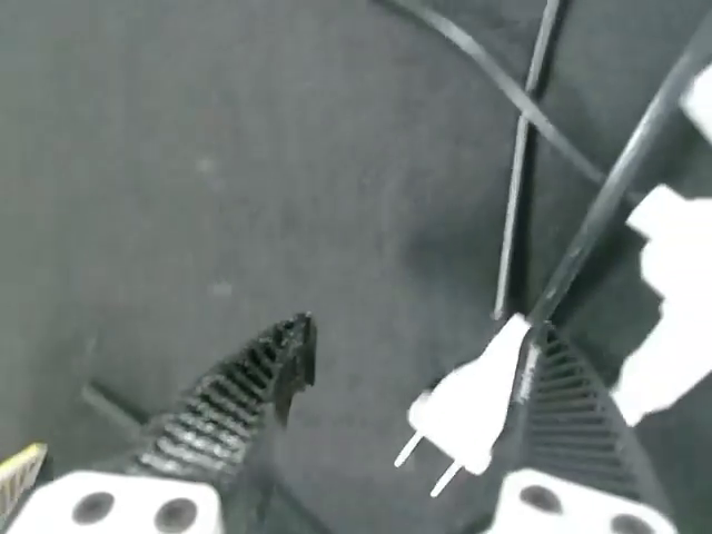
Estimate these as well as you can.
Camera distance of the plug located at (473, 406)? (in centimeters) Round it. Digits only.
14

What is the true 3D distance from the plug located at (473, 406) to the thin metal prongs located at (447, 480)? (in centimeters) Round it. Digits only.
3

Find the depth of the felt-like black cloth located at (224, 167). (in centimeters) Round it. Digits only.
17

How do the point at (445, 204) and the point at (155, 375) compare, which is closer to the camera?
point at (445, 204)

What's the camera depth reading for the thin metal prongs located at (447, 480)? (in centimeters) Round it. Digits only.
15

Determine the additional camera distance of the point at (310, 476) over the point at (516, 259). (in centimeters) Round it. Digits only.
3

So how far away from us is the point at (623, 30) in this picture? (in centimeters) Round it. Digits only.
12

